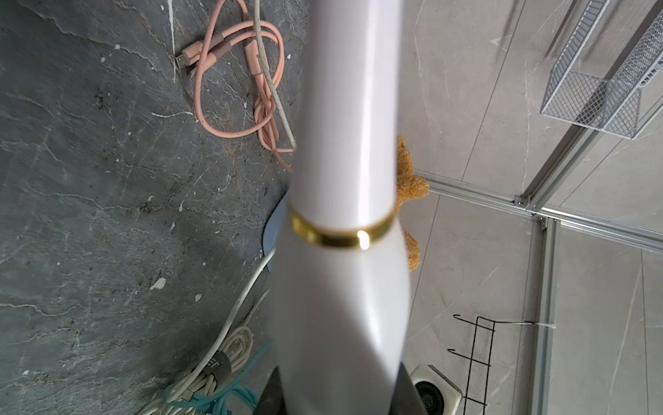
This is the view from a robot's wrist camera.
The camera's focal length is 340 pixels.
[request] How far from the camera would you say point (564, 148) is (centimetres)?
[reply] about 69.6 centimetres
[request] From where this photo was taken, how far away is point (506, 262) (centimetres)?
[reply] about 86.1 centimetres
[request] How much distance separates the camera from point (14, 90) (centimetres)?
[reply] about 13.3 centimetres
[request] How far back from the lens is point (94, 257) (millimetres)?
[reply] about 184 millimetres
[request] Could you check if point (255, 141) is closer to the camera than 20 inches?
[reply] yes
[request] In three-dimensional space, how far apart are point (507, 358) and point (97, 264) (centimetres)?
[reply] about 83.7 centimetres
